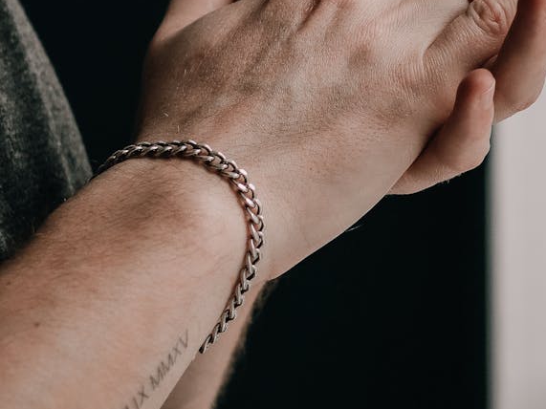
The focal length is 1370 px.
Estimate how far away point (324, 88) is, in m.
0.503
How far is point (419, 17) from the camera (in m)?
0.527
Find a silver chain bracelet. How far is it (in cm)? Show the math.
Pixel: (242, 194)
Opposite edges: (175, 140), (248, 290)
Size in the image = sqrt((248 - 175)^2 + (290 - 140)^2) = 167 px
True size: about 5.7 cm
Depth = focal length * true size / size in the image = 1370 * 5.7 / 167 = 46.8 cm
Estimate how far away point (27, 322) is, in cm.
42.1
